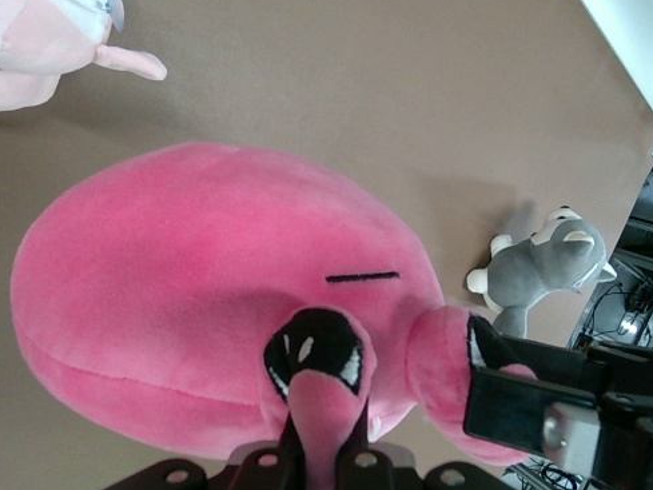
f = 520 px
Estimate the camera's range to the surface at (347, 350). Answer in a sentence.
The range from the camera to the surface at (347, 350) is 149 millimeters.
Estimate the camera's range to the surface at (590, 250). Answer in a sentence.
The range from the camera to the surface at (590, 250) is 690 millimeters.
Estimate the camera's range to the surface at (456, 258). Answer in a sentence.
The range from the camera to the surface at (456, 258) is 770 millimeters.
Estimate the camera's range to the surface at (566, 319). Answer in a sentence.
The range from the camera to the surface at (566, 319) is 999 millimeters.
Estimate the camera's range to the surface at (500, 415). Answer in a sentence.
The range from the camera to the surface at (500, 415) is 176 millimeters.
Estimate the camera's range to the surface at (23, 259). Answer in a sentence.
The range from the camera to the surface at (23, 259) is 197 millimeters.
